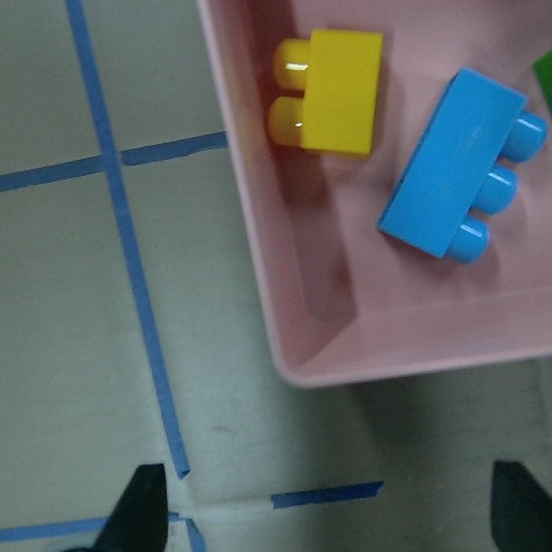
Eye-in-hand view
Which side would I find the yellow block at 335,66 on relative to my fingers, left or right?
right
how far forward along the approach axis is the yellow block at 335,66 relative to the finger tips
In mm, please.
145
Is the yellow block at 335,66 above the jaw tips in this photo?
yes
